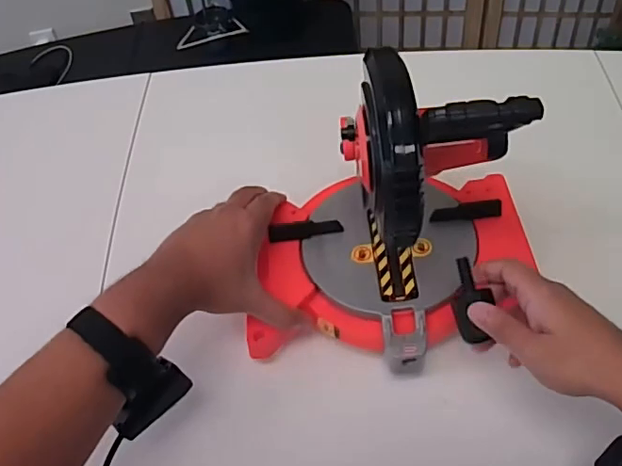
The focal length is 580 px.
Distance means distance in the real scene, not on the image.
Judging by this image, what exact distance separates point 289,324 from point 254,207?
0.100 meters

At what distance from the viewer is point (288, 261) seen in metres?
0.494

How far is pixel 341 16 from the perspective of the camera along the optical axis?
1.282 metres

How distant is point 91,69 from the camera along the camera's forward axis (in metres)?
1.240

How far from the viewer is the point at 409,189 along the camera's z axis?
0.355m

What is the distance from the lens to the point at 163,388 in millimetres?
415

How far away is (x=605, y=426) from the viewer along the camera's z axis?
434mm

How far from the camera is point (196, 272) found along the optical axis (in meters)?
0.419

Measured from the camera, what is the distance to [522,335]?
355 mm

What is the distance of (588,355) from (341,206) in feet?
0.879

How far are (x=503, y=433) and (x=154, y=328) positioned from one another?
0.291 metres

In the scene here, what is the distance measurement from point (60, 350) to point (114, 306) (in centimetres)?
5.0

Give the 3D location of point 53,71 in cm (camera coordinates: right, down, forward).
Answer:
(-61.8, -37.6, 123.9)

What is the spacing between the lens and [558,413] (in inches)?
17.46

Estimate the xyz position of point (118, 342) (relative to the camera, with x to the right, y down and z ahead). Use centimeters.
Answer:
(-13.0, 7.4, 37.1)

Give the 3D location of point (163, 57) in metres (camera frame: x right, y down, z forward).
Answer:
(-0.332, -0.385, 1.214)
